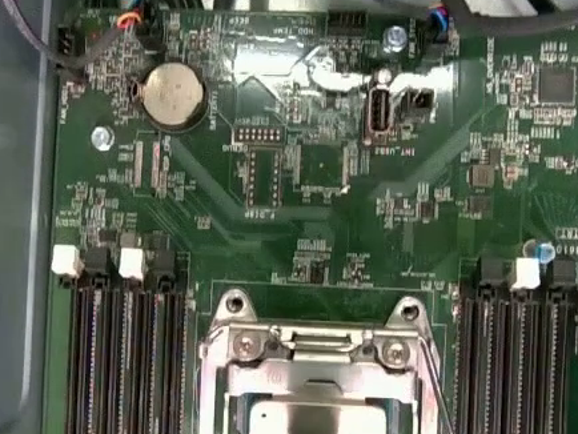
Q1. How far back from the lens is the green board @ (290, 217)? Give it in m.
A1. 0.171 meters

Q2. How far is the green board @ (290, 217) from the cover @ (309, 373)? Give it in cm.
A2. 4.9 centimeters

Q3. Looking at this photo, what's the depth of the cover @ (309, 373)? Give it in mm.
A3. 161 millimeters

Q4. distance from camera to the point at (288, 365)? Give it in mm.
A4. 161 millimeters

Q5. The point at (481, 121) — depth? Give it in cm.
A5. 17.1 centimeters

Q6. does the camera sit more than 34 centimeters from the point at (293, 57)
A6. nope

